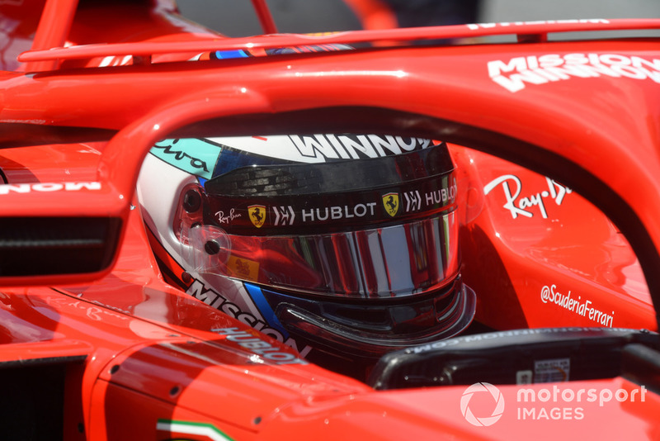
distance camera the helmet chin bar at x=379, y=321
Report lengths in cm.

I'd say 95.8 centimetres.

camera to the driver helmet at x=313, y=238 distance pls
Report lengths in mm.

Its depth is about 934 millimetres.

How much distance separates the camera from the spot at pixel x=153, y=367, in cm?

The spot at pixel x=153, y=367 sits about 80.0 centimetres away.

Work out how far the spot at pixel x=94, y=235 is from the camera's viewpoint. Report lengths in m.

Approximately 0.660 metres.

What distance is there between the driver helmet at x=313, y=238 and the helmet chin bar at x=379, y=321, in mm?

They're about 100 millimetres apart.

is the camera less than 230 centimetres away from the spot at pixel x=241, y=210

Yes

